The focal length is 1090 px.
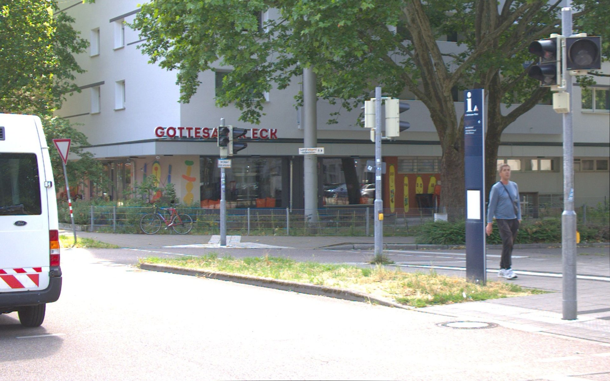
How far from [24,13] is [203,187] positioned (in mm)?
11694

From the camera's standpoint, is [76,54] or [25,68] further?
[25,68]

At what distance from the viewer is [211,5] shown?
26992mm

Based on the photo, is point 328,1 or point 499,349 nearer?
point 499,349

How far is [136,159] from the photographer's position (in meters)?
49.5

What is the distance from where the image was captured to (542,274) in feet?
58.2

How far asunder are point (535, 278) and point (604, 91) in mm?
40623

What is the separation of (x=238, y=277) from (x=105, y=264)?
5528mm

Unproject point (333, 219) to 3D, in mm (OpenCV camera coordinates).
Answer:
(1135, 1200, 40249)

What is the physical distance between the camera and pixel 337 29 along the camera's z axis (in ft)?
87.6

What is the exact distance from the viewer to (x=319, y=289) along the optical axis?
51.8 feet

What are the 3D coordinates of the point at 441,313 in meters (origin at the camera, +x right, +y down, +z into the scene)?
(1.71, 1.56, 13.49)

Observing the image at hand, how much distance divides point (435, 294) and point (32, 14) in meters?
38.3

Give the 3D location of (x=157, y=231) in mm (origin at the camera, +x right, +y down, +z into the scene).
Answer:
(-4588, 1419, 34420)

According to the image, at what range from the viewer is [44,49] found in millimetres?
47489

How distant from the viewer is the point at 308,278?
16972mm

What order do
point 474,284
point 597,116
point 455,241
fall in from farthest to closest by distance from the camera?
point 597,116 → point 455,241 → point 474,284

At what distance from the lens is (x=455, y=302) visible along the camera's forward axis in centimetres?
1409

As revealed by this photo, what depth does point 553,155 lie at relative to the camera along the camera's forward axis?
53.8 metres

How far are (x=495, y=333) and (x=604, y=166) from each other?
4588 cm

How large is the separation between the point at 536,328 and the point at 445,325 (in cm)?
101

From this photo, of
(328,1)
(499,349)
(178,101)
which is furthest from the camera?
(178,101)

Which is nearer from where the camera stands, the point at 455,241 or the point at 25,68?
the point at 455,241
